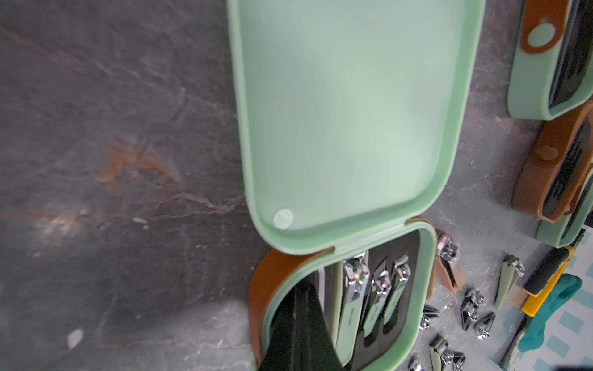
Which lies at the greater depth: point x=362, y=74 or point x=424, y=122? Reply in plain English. When point x=362, y=74 and point x=424, y=122 are compared by camera distance, the farther is point x=424, y=122.
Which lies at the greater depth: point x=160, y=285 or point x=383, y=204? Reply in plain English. When point x=160, y=285 and point x=383, y=204 are compared by camera distance, the farther is point x=383, y=204.
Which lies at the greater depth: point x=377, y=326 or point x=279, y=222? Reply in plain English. When point x=377, y=326 and point x=279, y=222 are compared by camera distance, the farther is point x=377, y=326.
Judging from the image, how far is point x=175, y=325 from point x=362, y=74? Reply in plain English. distance from point x=175, y=325 to point x=362, y=74 is roughly 12 centimeters
